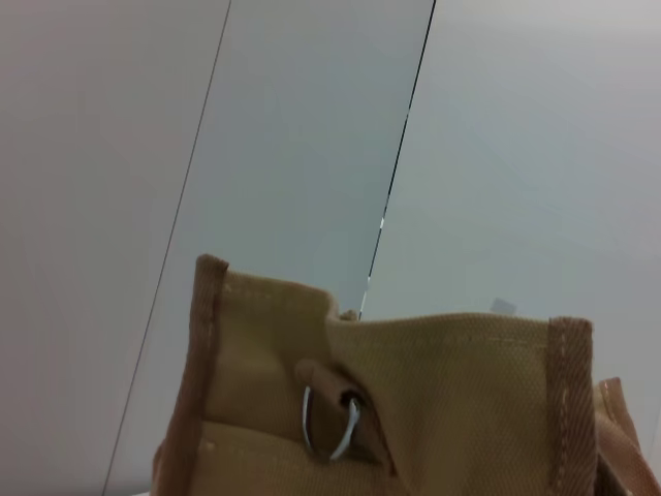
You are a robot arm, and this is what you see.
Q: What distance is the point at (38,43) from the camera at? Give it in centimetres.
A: Around 41.9 centimetres.
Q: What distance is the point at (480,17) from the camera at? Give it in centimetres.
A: Around 89.6 centimetres.
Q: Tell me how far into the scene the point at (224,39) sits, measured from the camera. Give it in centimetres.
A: Around 57.9 centimetres.
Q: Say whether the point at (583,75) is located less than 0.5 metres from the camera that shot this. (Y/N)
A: N.
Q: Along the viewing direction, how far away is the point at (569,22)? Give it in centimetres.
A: Around 84.4 centimetres.
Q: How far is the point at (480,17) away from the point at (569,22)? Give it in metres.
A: Around 0.120 metres.
